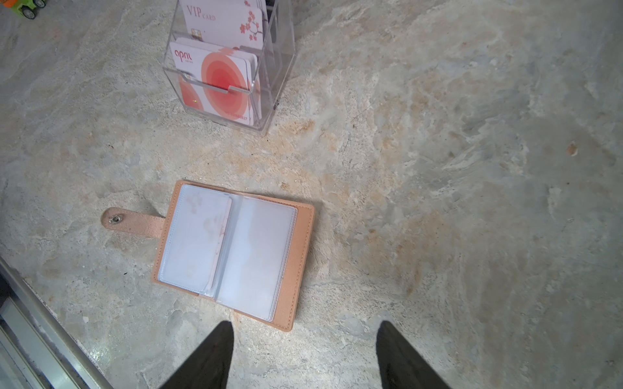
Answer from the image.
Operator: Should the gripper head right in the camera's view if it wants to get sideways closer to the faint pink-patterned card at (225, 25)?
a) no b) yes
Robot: a
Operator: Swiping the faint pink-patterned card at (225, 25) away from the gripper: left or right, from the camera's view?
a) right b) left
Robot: b
